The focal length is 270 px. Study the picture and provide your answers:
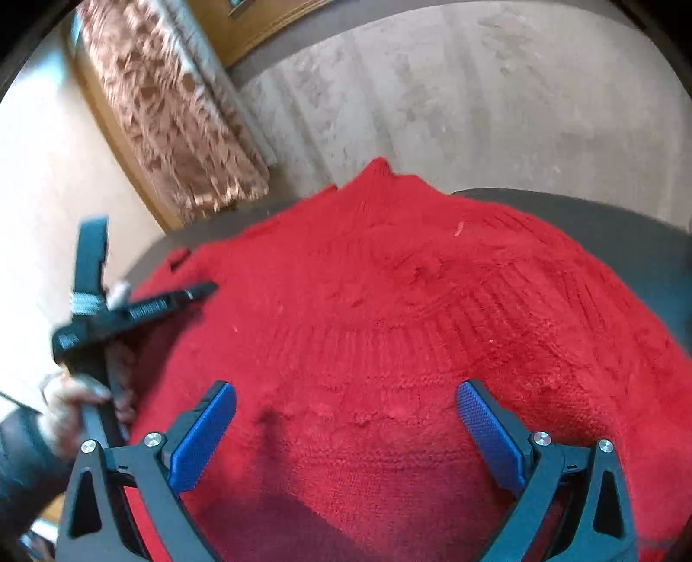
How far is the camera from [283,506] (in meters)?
0.096

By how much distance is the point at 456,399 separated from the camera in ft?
0.365

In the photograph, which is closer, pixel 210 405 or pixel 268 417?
pixel 210 405

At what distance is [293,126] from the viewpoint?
0.474m

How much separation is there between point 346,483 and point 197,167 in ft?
2.093

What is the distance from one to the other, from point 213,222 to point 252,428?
1.465ft

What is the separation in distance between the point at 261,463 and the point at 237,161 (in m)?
0.474

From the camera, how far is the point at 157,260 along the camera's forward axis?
475 mm

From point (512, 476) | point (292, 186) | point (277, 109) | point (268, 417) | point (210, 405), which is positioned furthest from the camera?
point (292, 186)

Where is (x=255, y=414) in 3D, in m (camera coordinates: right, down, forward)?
(-0.052, 0.065, 0.138)

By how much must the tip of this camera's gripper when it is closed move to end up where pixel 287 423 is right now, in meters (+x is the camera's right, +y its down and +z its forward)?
(-0.033, 0.028, 0.000)

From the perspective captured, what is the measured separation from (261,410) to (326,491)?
61mm

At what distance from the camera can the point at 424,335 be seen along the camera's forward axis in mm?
141

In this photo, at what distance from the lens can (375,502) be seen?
0.294 feet

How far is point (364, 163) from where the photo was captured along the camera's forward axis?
0.483 meters

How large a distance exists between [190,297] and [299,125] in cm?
44.6

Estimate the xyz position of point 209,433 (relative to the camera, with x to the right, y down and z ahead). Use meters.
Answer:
(-0.053, 0.051, 0.083)

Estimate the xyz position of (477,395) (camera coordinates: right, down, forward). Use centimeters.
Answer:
(5.2, 3.7, 9.2)

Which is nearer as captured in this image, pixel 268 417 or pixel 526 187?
pixel 268 417

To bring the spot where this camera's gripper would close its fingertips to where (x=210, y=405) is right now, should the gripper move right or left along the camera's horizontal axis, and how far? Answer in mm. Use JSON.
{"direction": "left", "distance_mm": 54}

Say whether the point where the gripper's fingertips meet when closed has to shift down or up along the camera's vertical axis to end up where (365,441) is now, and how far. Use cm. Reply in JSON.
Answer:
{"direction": "down", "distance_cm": 2.9}

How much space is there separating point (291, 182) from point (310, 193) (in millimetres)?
59

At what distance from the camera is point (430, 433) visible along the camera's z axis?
10.5 cm

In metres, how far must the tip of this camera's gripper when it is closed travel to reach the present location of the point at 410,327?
0.045

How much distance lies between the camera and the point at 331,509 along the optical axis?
0.301 ft

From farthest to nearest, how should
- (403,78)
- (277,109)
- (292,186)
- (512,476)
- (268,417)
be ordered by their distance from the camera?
(292,186)
(277,109)
(403,78)
(268,417)
(512,476)
